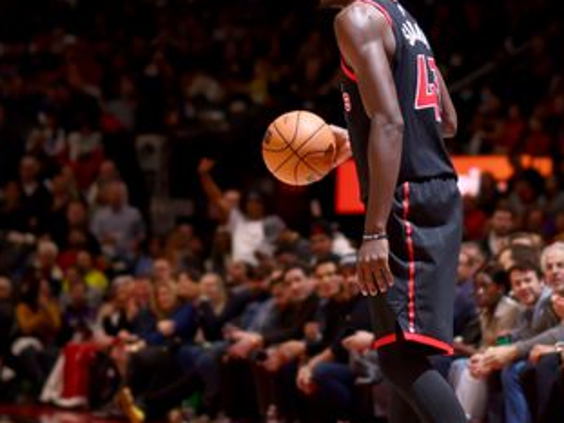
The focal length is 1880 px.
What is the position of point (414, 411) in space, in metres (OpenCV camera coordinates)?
(0.40, 0.60, 5.72)

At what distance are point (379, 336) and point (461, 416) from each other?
33cm

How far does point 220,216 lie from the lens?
16.7 metres

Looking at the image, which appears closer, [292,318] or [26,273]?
[292,318]

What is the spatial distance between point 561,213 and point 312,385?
3.06 metres

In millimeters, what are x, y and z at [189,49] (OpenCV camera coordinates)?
(-983, -1719, 20029)

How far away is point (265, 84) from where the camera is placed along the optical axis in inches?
751

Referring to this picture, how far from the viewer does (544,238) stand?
535 inches

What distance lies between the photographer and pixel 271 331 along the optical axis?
39.9 feet

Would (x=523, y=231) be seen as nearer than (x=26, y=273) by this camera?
Yes

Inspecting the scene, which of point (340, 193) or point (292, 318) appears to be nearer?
point (292, 318)

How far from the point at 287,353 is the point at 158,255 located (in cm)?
459

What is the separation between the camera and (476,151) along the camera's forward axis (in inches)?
661

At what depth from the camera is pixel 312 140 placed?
5885 mm

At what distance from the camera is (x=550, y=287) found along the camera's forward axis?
31.7ft

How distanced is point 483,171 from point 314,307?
12.3 ft

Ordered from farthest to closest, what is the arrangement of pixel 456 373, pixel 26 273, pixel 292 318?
pixel 26 273
pixel 292 318
pixel 456 373

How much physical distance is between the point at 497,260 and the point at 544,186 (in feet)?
14.6

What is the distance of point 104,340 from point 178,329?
1.14 meters

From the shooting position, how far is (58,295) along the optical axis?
16.1m

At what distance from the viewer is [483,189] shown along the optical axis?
581 inches

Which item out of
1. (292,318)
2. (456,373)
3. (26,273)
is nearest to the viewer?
(456,373)

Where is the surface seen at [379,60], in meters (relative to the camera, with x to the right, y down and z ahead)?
(0.28, -0.44, 5.54)
